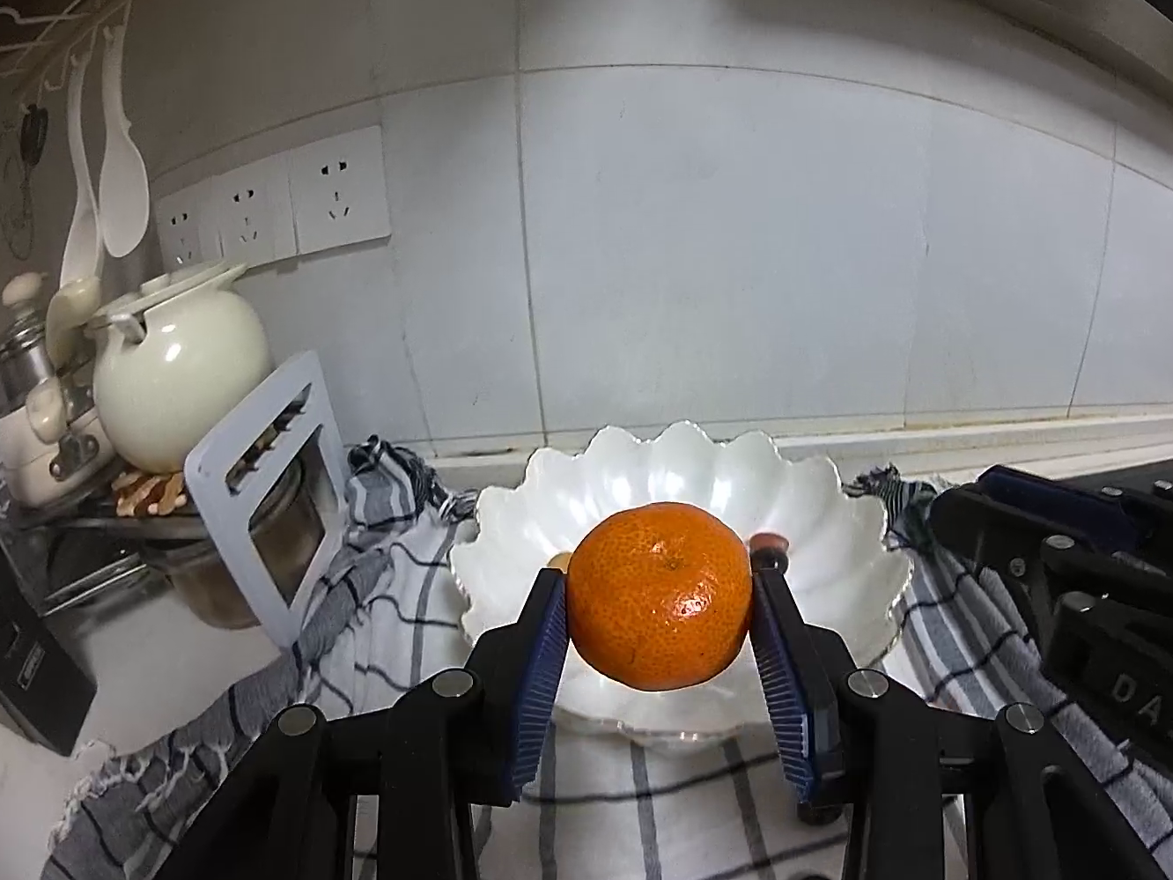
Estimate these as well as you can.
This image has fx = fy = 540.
Suppose the white scalloped bowl near x=848, y=582 gets nudged to the right in the picture; would it end up more centred?
A: no
B: yes
A

Suppose the right side of the image were blacked out. Would the part of the white scalloped bowl near x=848, y=582 be hidden?
A: yes
B: no
A

